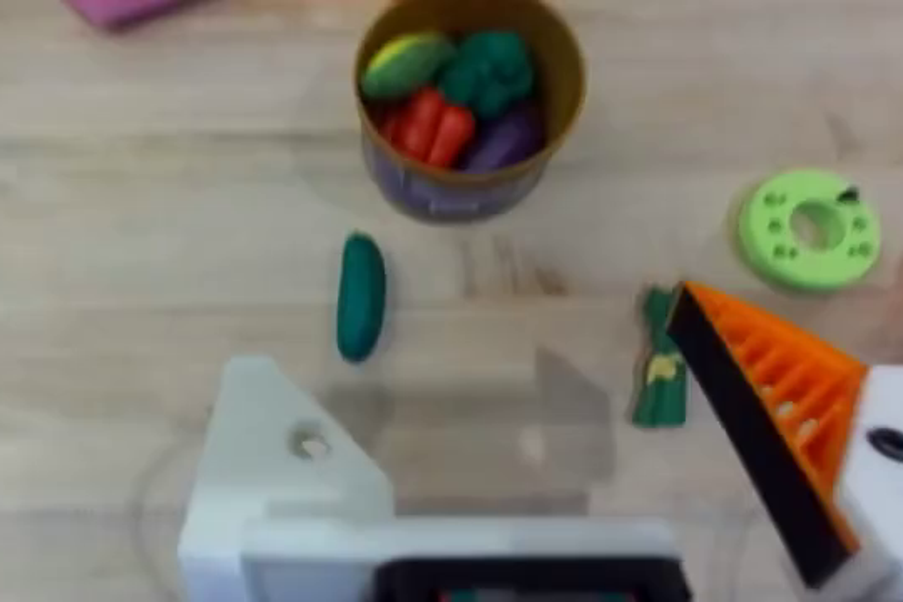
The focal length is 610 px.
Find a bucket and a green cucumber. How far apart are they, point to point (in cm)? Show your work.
Bucket: at (474, 92), depth ≈ 40.3 cm
Green cucumber: at (360, 296), depth ≈ 40.7 cm
Gap in the image plane ≈ 15.5 cm
Depth gap = 40.7 - 40.3 = 0.4 cm
Straight-line distance = √(gap in the image plane² + depth gap²) = √(15.5² + 0.4²) = 15.5 cm
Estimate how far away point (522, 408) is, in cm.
41.5
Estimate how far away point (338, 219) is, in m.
0.454
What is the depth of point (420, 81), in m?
0.400
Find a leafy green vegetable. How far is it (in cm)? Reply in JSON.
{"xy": [658, 377], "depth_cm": 40.1}
